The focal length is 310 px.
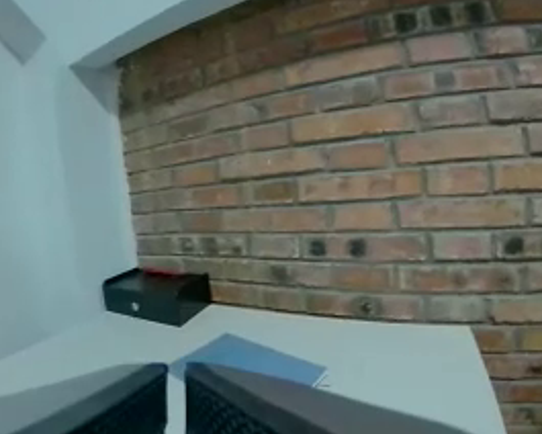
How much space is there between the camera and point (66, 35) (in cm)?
60.2

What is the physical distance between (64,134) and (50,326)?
0.530 metres

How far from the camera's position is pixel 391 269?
601 millimetres

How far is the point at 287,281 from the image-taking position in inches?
26.58

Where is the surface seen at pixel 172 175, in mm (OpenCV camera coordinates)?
(-242, -107, 741)

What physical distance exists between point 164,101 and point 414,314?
2.411 ft

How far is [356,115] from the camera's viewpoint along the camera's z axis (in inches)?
23.11

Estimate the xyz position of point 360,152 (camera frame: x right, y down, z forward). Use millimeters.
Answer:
(172, -120, 595)

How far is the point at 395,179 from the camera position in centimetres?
58.1

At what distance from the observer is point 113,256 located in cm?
74.6

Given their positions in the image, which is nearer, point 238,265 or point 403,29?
point 403,29

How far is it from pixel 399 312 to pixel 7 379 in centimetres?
74.0

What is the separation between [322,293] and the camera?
653 millimetres

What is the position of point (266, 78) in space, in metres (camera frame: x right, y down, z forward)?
(0.001, -0.291, 0.632)

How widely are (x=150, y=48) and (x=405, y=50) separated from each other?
0.604 meters

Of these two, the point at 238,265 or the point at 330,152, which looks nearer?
the point at 330,152

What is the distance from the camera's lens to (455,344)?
1.641 ft

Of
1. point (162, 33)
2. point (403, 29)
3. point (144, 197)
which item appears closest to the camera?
point (403, 29)

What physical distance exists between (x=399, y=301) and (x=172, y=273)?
529 mm

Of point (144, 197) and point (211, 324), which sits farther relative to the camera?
point (144, 197)

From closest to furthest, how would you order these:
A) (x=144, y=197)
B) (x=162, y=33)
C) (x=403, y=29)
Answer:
1. (x=403, y=29)
2. (x=162, y=33)
3. (x=144, y=197)

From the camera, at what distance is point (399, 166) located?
1.890ft

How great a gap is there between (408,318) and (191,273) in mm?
498
